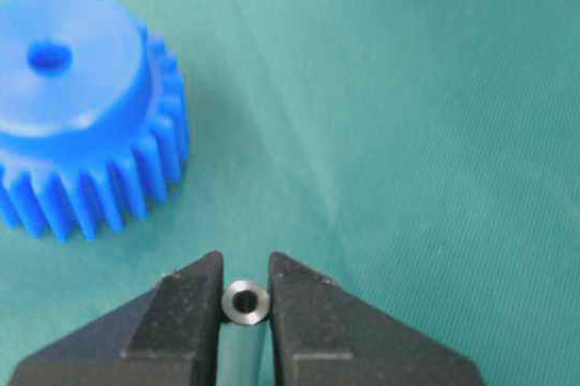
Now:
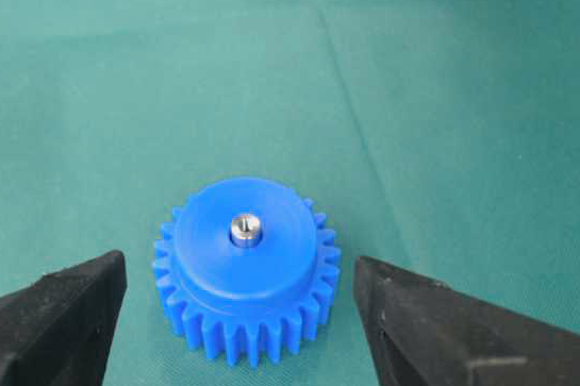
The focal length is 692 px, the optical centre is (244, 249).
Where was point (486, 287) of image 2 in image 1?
[376, 119]
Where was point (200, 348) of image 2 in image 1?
[19, 223]
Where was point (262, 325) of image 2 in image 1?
[84, 176]
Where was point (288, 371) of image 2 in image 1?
[135, 239]
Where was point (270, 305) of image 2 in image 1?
[88, 144]
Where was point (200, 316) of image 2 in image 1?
[1, 169]
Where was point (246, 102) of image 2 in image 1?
out of view
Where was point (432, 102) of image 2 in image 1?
out of view
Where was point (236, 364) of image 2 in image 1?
[68, 238]
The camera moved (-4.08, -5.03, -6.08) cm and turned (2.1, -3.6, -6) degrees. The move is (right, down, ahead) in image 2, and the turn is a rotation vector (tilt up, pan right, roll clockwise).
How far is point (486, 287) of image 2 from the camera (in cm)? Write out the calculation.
Match in image 1: (376, 119)
Lens distortion: small
Corrected for the turn = (376, 119) rotated by (-2.1, 3.6, 6) degrees = (432, 160)
Parallax in y = 160 - 287 = -127 px
Pixels from centre = 160 - 249 = -89 px
Depth = (focal length · move down - pixels from centre · move ahead) / parallax = (692 · (-5.03) - (-89) · (-6.08)) / (-127) = (-3480.76 - 541.12) / (-127) = -4021.88 / (-127) = 31.7 cm
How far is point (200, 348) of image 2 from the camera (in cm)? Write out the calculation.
Match in image 1: (19, 223)
Lens distortion: small
Corrected for the turn = (19, 223) rotated by (-2.1, 3.6, 6) degrees = (69, 228)
Parallax in x = 69 - 200 = -131 px
Pixels from centre = 69 - 244 = -175 px
Depth = (focal length · move right - pixels from centre · move ahead) / parallax = (692 · (-4.08) - (-175) · (-6.08)) / (-131) = (-2823.36 - 1064) / (-131) = -3887.36 / (-131) = 29.7 cm
